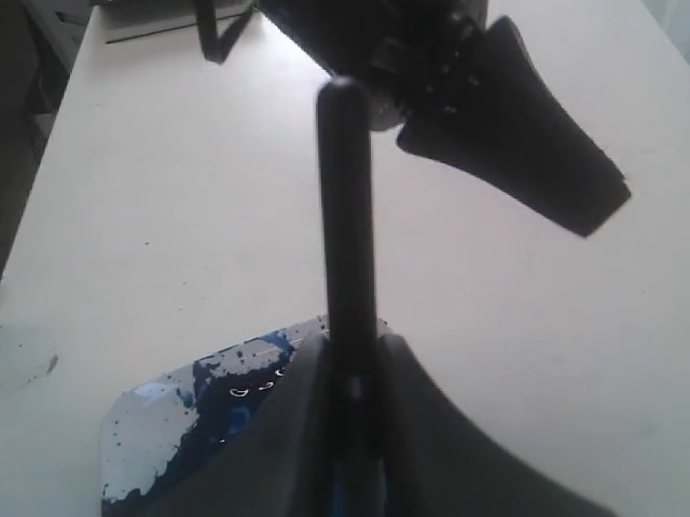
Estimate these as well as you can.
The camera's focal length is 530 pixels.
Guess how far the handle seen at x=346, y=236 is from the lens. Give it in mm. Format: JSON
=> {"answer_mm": 96}
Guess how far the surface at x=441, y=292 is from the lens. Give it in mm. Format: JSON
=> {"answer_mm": 473}
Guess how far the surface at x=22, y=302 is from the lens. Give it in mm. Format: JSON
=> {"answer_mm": 487}
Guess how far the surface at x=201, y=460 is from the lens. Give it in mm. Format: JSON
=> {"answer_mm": 392}
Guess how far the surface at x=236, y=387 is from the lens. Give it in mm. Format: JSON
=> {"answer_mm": 422}
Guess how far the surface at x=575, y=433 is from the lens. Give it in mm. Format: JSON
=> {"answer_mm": 397}
